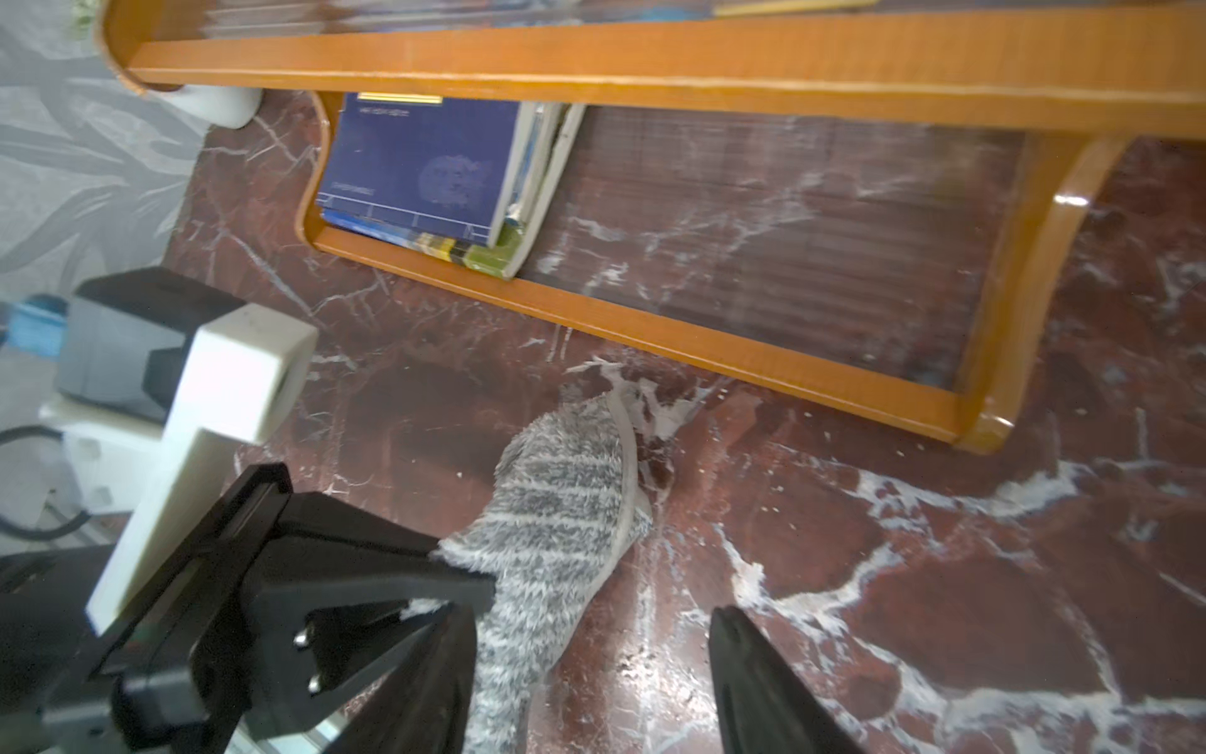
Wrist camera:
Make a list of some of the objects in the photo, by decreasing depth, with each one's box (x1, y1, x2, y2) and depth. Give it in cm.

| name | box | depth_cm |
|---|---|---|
| dark blue book | [317, 94, 535, 246] | 29.9 |
| wooden shelf | [296, 92, 1127, 452] | 16.8 |
| wooden shelf | [104, 0, 1206, 138] | 11.5 |

